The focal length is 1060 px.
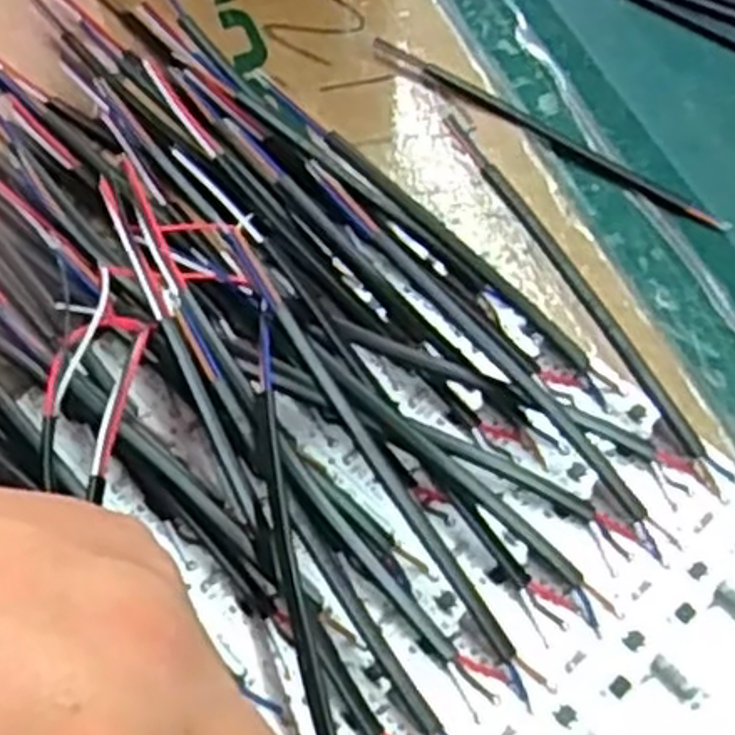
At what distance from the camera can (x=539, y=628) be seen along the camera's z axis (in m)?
0.271

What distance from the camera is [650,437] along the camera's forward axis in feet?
0.960

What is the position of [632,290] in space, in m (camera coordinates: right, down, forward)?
(0.081, -0.024, 0.324)

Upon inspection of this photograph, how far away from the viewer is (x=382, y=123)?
366 millimetres

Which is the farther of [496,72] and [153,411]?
[496,72]

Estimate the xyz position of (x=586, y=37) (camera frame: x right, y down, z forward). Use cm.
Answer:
(8.1, -12.2, 38.6)

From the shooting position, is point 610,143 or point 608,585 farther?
point 610,143

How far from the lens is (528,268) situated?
12.93 inches

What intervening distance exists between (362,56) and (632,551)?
7.99 inches

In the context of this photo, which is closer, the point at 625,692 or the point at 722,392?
the point at 625,692

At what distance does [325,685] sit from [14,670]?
10.1 centimetres

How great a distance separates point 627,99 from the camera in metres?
0.367

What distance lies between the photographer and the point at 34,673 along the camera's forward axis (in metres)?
0.181

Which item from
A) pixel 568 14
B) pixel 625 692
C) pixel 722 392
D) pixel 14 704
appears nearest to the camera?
pixel 14 704

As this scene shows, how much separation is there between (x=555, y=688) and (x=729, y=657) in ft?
0.144

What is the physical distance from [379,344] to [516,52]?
0.149m

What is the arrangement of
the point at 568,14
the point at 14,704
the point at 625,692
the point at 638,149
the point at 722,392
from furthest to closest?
1. the point at 568,14
2. the point at 638,149
3. the point at 722,392
4. the point at 625,692
5. the point at 14,704

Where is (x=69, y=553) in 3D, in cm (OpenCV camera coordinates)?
(-5.7, 3.5, 20.6)

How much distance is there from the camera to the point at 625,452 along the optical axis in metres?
0.292

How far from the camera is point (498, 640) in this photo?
0.867 feet

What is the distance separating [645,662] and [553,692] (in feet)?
0.079

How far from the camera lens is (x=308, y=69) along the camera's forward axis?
38.1cm

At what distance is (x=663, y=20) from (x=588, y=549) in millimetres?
210
